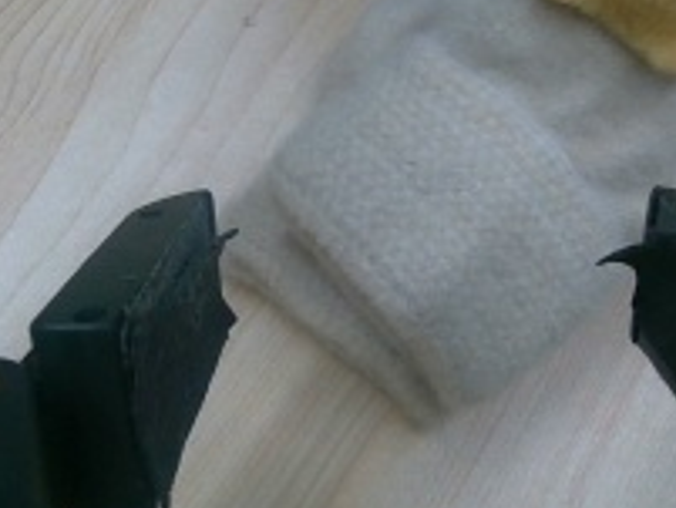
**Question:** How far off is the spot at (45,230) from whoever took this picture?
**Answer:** 192 mm.

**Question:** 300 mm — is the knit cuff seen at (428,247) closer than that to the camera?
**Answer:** yes

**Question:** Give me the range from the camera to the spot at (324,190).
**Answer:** That's 172 mm.

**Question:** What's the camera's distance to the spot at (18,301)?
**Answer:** Close to 184 mm.

